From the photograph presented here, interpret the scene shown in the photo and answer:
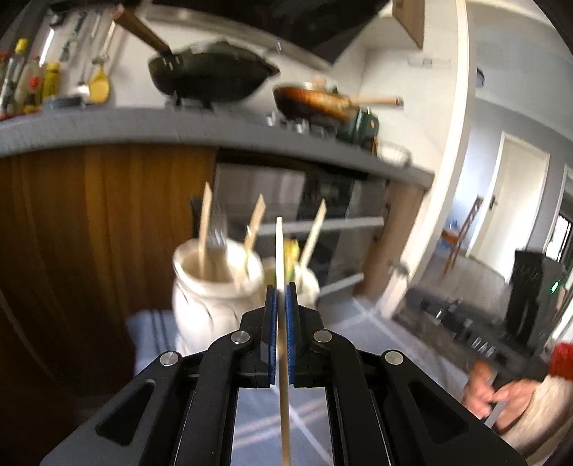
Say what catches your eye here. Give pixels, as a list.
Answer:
- chopstick [279, 250]

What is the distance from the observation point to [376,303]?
1.234m

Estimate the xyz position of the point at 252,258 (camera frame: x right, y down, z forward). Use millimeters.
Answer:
(-34, 26, 229)

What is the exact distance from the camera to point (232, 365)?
0.213 feet

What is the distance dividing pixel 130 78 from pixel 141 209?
643 mm

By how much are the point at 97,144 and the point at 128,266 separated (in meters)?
0.210

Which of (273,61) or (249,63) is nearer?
(249,63)

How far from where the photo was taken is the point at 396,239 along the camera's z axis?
96.4cm

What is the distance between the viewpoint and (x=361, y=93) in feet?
3.904

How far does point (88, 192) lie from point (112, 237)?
3.36 inches

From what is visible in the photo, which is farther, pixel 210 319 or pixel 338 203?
pixel 338 203

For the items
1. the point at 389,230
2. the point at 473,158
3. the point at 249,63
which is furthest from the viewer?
the point at 473,158

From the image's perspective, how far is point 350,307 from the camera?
1.399 ft

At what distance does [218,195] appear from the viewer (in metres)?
0.384

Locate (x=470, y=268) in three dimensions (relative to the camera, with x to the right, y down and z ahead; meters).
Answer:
(2.463, 0.463, 2.339)

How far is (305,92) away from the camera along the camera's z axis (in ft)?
2.047

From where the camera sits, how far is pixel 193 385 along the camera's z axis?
6.2cm

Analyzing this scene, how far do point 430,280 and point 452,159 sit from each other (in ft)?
4.372
